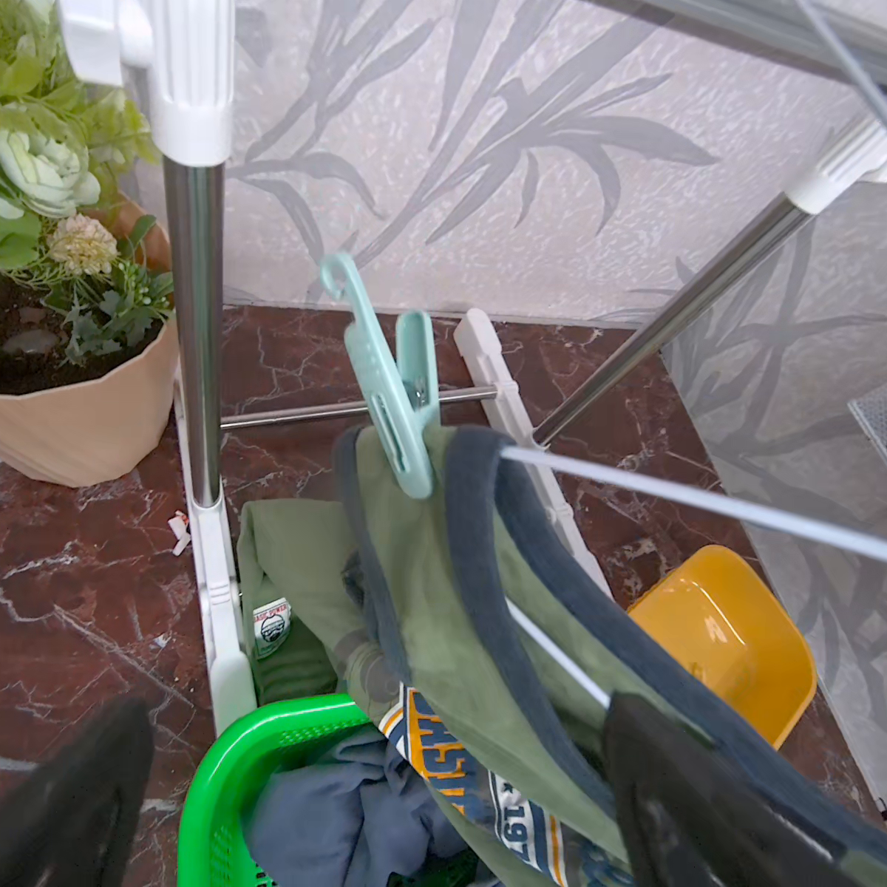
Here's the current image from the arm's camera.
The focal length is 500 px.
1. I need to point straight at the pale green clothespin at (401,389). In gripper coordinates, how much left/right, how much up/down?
Right by 0.8 centimetres and up by 3.1 centimetres
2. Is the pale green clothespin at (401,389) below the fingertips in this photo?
No
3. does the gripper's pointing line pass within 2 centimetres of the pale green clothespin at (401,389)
No
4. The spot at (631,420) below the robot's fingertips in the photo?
No
